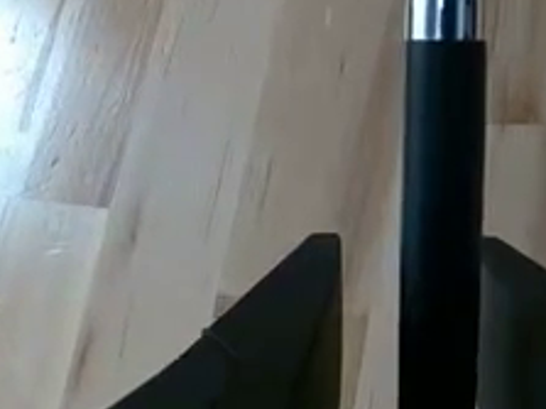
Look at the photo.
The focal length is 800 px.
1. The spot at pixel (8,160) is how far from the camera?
That's 26.8 cm.
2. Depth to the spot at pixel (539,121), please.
Roughly 17.8 cm.
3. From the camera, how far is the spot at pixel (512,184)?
The spot at pixel (512,184) sits about 17.8 cm away.
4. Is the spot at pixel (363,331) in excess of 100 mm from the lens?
Yep
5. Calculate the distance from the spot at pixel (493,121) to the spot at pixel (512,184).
Close to 1.7 cm.
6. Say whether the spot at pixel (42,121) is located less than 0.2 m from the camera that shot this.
Nope
